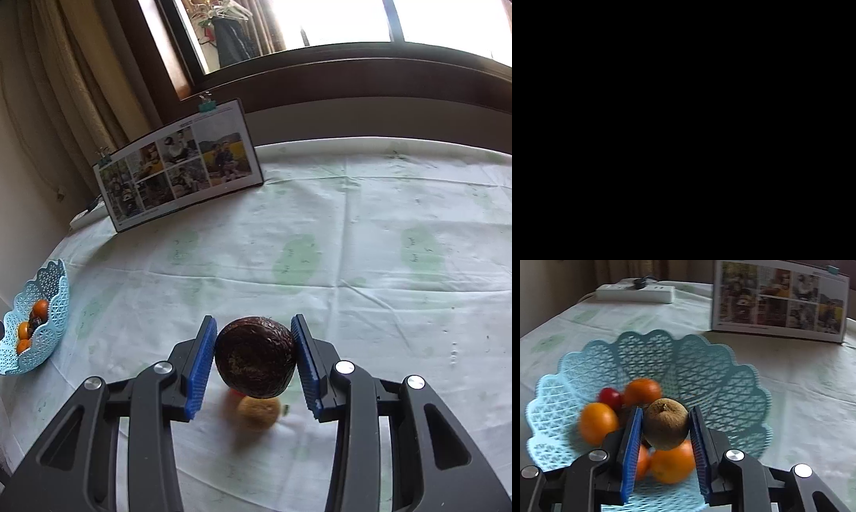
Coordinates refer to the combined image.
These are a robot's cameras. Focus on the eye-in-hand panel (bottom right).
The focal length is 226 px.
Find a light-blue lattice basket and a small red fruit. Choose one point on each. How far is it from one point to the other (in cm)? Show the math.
Light-blue lattice basket: at (713, 369), depth ≈ 24.8 cm
Small red fruit: at (611, 397), depth ≈ 22.6 cm
Difference across the image ≈ 11.4 cm
Depth difference = 24.8 - 22.6 = 2.2 cm
Straight-line distance = sqrt(difference across the image^2 + depth difference^2) = sqrt(11.4^2 + 2.2^2) = 11.6 cm
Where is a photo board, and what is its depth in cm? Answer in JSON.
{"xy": [780, 302], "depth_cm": 36.1}
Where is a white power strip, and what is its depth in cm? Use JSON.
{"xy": [635, 294], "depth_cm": 50.0}
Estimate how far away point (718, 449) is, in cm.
8.4
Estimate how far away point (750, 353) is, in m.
0.34
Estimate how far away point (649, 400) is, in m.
0.22
